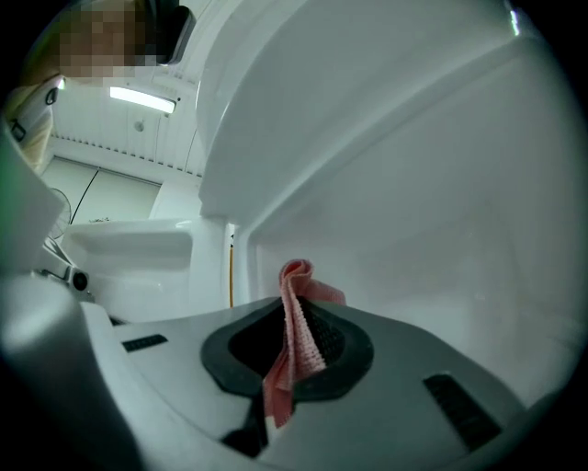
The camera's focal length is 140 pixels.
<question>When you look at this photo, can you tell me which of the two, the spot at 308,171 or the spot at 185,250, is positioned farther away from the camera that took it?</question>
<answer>spot at 185,250</answer>
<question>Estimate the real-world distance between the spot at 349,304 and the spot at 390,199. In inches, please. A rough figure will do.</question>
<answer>5</answer>
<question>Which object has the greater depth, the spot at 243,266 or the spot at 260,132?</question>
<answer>spot at 243,266</answer>
